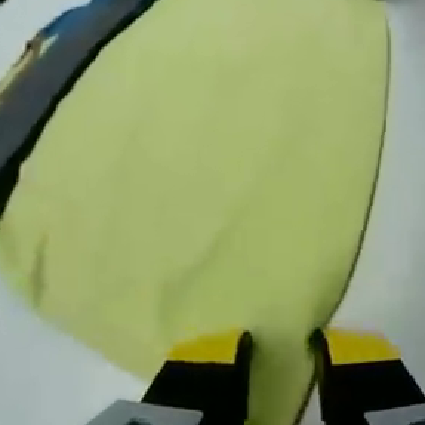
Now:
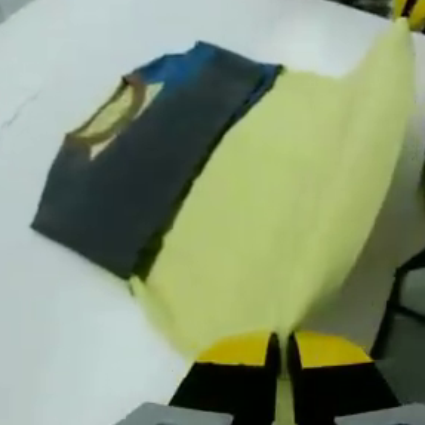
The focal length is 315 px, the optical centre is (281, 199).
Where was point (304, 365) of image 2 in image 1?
on the gripper
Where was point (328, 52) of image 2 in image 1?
out of view
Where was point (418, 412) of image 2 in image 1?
on the gripper
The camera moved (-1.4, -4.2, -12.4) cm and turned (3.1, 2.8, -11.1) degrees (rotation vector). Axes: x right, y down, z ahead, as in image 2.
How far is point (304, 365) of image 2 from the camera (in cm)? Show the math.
Match in image 1: it moves with the camera, so can't triangulate
Estimated depth ≈ 8.9 cm
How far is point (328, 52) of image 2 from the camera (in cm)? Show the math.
Match in image 1: out of view, so can't triangulate
Estimated depth ≈ 44.9 cm
